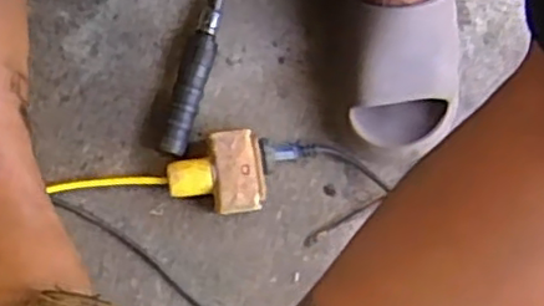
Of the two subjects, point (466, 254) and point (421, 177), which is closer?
point (466, 254)

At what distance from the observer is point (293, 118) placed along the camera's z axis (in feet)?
2.496

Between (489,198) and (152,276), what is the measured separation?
1.590ft

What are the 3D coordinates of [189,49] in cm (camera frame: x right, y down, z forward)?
(-8.0, -10.1, 73.1)

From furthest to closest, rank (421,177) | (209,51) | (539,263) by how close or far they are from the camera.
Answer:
(209,51)
(421,177)
(539,263)

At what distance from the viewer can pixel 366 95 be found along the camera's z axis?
701 millimetres

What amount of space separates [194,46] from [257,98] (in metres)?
0.081

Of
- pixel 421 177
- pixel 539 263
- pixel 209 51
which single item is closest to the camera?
pixel 539 263

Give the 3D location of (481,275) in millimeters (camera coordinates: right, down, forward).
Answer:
(75, 44, 291)

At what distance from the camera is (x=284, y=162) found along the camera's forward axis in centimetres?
73.5

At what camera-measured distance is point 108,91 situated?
740 millimetres

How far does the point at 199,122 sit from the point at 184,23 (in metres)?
0.104

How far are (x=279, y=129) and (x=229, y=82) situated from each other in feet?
0.223

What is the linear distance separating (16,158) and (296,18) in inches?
16.71

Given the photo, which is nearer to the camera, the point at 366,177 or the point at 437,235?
the point at 437,235

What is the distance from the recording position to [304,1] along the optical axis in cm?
77.0

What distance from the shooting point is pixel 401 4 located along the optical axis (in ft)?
2.284

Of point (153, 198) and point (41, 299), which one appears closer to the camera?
point (41, 299)

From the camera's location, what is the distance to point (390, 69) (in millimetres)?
698

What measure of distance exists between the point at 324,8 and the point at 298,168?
16.3 centimetres

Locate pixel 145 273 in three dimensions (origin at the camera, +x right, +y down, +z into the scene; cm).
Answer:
(-12.1, 11.4, 72.7)

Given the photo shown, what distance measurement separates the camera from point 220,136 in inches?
27.72

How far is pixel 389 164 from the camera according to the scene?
756 mm
